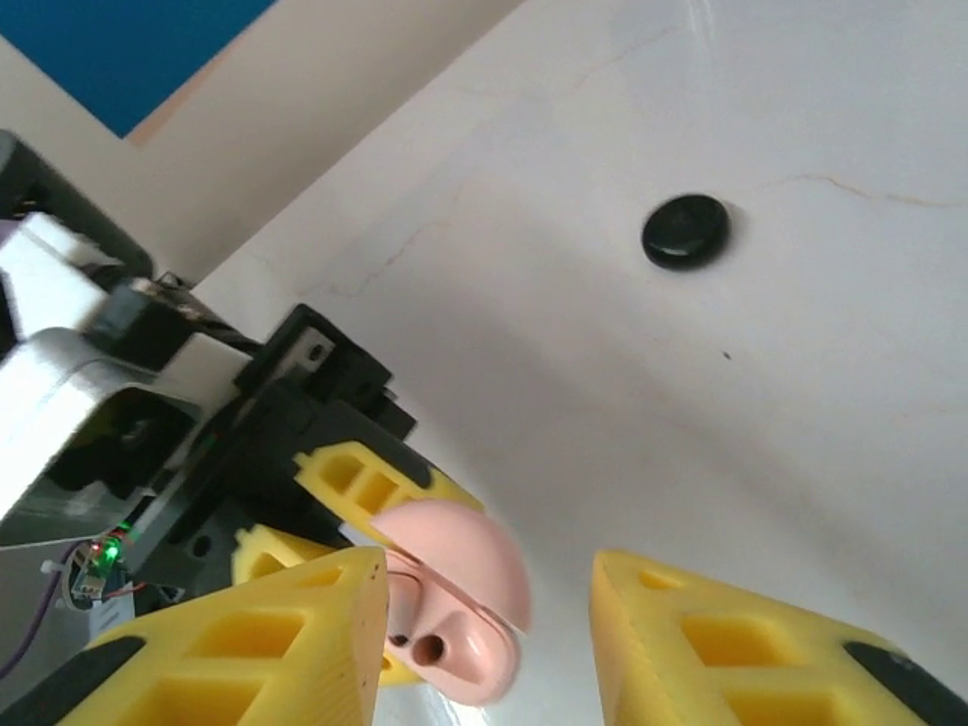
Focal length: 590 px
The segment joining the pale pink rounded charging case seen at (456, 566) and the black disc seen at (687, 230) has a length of 25.8 centimetres.
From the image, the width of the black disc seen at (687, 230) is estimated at 4.6 centimetres.
